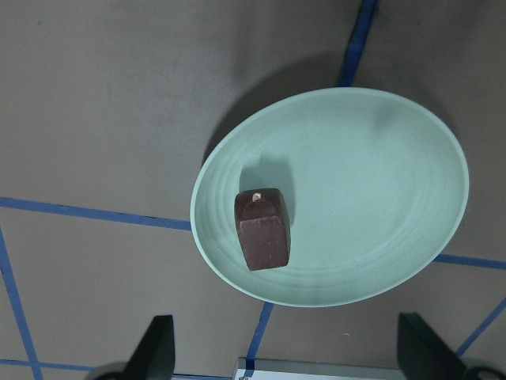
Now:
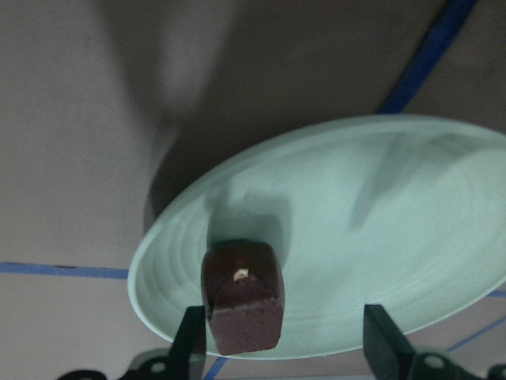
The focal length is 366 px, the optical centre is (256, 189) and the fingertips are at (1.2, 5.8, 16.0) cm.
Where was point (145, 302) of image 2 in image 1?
[201, 236]
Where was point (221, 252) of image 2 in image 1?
[247, 192]
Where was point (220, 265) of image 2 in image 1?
[245, 197]
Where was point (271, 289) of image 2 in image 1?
[276, 208]
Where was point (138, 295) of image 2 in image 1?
[196, 225]
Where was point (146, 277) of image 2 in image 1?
[201, 213]
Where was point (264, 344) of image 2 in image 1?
[276, 257]
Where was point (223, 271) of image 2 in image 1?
[247, 198]
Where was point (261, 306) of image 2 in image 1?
[270, 218]
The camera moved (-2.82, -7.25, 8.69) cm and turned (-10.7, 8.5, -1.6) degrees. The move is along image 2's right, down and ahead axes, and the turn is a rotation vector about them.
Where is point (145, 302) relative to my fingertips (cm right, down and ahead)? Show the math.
In image 1: (201, 236)
Lens distortion: small
With the camera's turn undone = (201, 236) rotated by (10.7, -8.5, 1.6) degrees = (144, 165)
Parallax in y = 165 - 302 = -137 px
Pixels from centre = 165 - 189 = -24 px
Depth = (focal length * move down - pixels from centre * move ahead) / parallax = (366 * (-7.25) - (-24) * 8.69) / (-137) = (-2653.5 - (-208.56)) / (-137) = -2444.94 / (-137) = 17.8 cm
Right of the camera = (x - centre x) * depth / focal length = (145 - 256) * 17.8 / 366 = -5.4 cm
Down from the camera = (y - centre y) * depth / focal length = (302 - 189) * 17.8 / 366 = 5.5 cm
Offset = (right, down, depth) - fingertips = (-5.4, 5.5, 17.8) - (1.2, 5.8, 16.0) = (-6.6, -0.3, 1.8) cm
Would the fingertips close on that exact spot? no
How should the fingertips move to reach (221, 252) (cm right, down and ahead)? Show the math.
In image 1: (247, 192)
Lens distortion: small
With the camera's turn undone = (247, 192) rotated by (10.7, -8.5, 1.6) degrees = (192, 121)
Parallax in y = 121 - 252 = -131 px
Pixels from centre = 121 - 189 = -68 px
Depth = (focal length * move down - pixels from centre * move ahead) / parallax = (366 * (-7.25) - (-68) * 8.69) / (-131) = (-2653.5 - (-590.92)) / (-131) = -2062.58 / (-131) = 15.7 cm
Right of the camera = (x - centre x) * depth / focal length = (221 - 256) * 15.7 / 366 = -1.5 cm
Down from the camera = (y - centre y) * depth / focal length = (252 - 189) * 15.7 / 366 = 2.7 cm
Offset = (right, down, depth) - fingertips = (-1.5, 2.7, 15.7) - (1.2, 5.8, 16.0) = (-2.7, -3.1, -0.3) cm
Would the fingertips close on that exact spot? no
